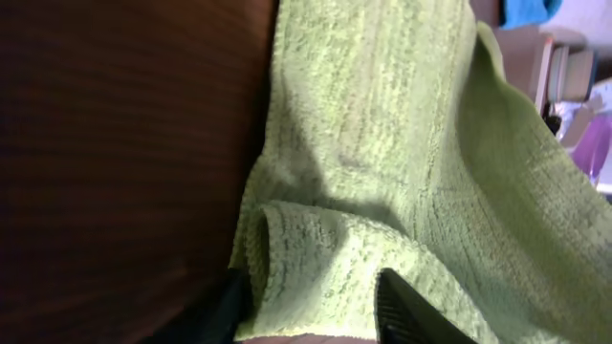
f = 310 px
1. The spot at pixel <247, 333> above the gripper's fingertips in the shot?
No.
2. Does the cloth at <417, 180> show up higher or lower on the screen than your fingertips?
Higher.
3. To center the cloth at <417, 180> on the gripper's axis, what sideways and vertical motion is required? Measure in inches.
Right 2.9 in, down 0.9 in.
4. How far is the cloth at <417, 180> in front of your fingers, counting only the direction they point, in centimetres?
11.5 cm.
